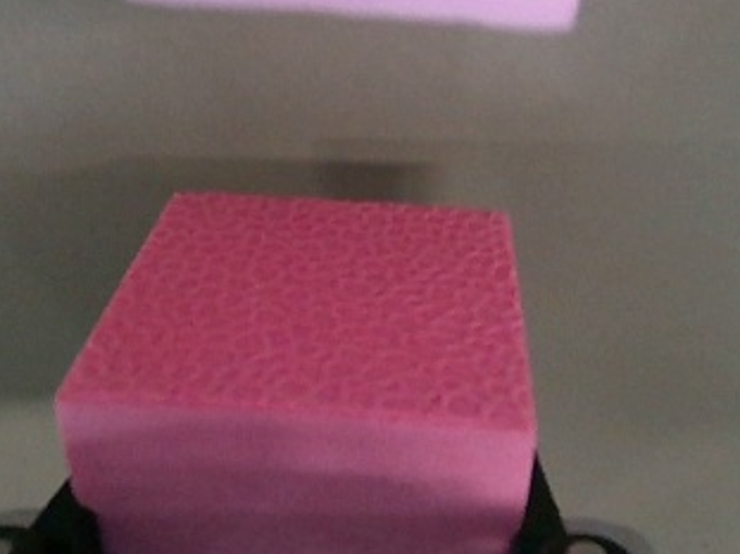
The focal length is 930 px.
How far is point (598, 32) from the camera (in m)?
0.19
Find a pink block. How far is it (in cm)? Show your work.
Pixel: (298, 395)
Opposite edges: (67, 450), (534, 450)
Size in the image = 534 − 67 = 467 px
Actual size ≈ 5.9 cm
Distance = focal length × actual size ÷ size in the image = 930 × 5.9 ÷ 467 = 11.7 cm
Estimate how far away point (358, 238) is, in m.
0.15
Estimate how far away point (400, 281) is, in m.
0.14
